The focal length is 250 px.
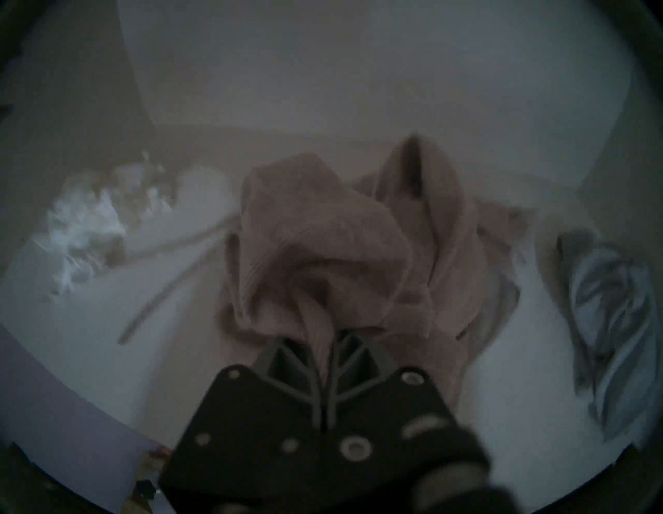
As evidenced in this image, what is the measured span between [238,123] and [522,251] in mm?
551

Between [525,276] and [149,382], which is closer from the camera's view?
[149,382]

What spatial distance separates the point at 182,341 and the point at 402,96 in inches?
18.31

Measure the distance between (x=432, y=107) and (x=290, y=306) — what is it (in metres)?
0.443

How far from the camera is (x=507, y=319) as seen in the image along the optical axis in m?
0.241

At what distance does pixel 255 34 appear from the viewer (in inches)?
14.26

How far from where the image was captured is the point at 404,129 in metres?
0.436

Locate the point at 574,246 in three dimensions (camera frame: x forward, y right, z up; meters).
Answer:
(0.278, 0.324, 0.010)

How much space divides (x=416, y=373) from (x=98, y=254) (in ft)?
1.175

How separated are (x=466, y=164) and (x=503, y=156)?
0.074 meters

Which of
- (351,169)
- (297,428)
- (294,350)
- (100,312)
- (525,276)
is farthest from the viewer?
(351,169)

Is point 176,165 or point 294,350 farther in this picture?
point 176,165

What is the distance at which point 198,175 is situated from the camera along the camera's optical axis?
393 mm

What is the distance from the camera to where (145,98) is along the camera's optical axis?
481 millimetres

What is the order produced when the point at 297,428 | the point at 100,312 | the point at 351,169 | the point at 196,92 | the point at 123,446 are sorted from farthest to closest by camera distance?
the point at 196,92, the point at 351,169, the point at 100,312, the point at 123,446, the point at 297,428

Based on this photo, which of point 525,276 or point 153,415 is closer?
point 153,415

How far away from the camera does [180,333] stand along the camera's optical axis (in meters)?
0.228

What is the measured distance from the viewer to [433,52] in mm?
333

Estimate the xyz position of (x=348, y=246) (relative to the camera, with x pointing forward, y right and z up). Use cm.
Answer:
(9.9, 0.8, 0.3)

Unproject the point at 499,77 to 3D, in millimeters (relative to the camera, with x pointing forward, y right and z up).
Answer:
(330, 267, 274)

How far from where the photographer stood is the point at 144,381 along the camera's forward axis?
0.647 ft

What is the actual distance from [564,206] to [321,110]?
473mm

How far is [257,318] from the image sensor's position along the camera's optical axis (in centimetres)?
9.8
